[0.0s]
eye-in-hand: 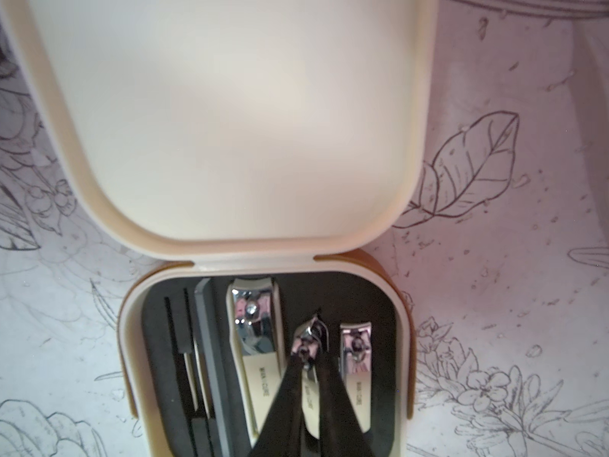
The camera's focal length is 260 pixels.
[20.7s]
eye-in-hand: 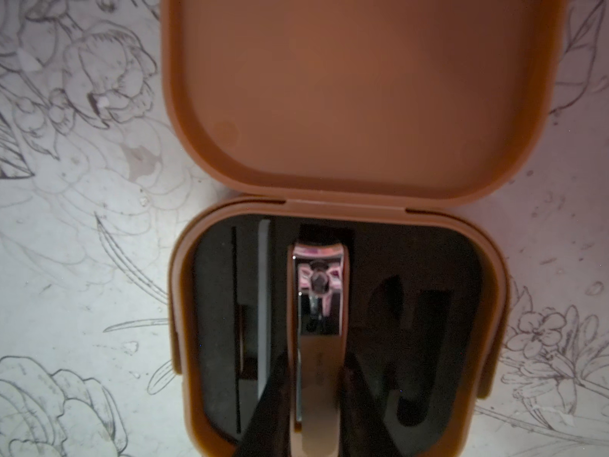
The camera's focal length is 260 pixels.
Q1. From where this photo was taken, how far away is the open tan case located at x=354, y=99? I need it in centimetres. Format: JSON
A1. {"value_cm": 7.8}

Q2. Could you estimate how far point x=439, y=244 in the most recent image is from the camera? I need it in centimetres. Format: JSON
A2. {"value_cm": 8.0}

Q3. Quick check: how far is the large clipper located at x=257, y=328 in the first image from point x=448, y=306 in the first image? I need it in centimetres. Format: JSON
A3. {"value_cm": 7.9}

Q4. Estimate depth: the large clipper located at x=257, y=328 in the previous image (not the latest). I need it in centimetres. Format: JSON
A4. {"value_cm": 9.4}

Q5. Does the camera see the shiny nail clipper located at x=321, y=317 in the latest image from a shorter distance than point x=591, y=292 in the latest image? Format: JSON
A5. {"value": true}

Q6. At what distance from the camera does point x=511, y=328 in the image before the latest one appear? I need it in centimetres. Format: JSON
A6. {"value_cm": 10.8}

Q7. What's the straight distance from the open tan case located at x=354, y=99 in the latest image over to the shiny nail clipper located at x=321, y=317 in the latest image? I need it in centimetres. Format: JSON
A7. {"value_cm": 6.2}

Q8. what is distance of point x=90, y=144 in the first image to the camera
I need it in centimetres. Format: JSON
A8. {"value_cm": 7.8}

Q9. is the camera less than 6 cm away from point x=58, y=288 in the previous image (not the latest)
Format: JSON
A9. {"value": false}

